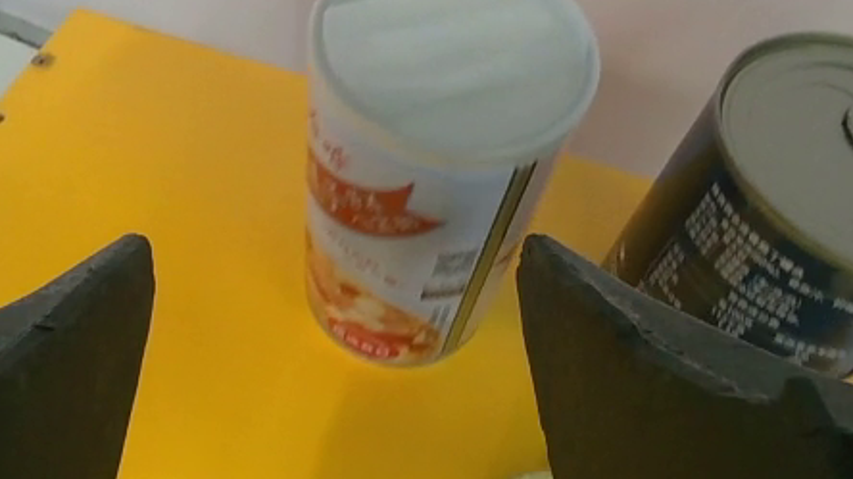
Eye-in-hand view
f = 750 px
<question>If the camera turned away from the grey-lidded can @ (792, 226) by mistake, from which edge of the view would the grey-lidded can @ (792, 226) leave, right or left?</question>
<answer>right</answer>
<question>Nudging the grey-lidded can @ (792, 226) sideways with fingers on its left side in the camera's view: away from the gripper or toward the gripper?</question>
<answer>away from the gripper</answer>
